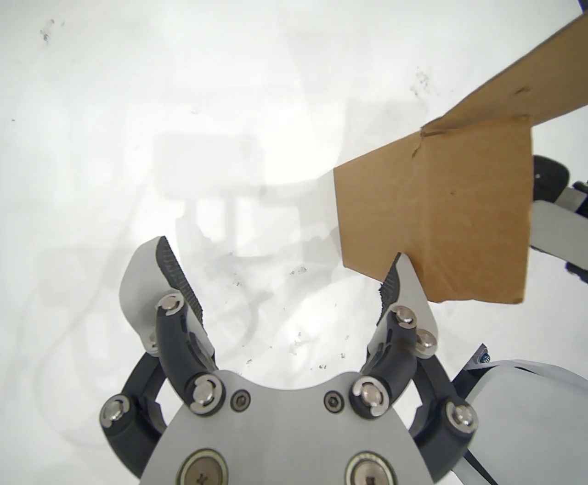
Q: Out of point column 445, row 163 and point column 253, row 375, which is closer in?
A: It's point column 445, row 163.
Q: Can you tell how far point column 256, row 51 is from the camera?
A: About 0.141 m from the camera.
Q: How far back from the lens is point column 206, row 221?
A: Close to 0.148 m.
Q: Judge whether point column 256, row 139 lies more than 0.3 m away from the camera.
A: No
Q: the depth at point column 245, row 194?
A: I'd say 0.153 m.
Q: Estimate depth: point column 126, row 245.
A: Roughly 0.136 m.
